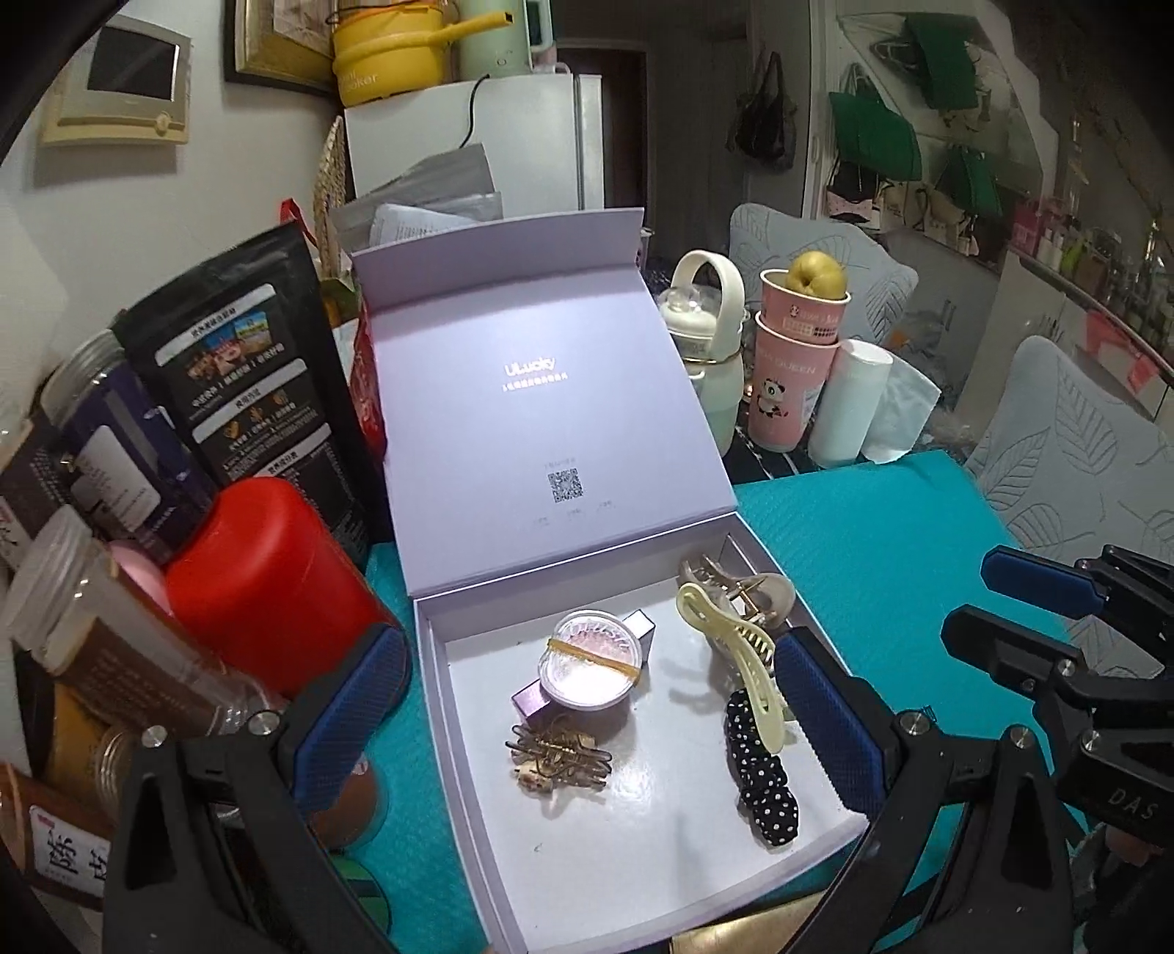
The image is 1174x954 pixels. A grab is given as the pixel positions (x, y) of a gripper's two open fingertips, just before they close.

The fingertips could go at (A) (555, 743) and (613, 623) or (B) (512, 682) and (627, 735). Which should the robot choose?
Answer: B

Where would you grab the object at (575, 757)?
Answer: [[529, 674], [635, 722]]

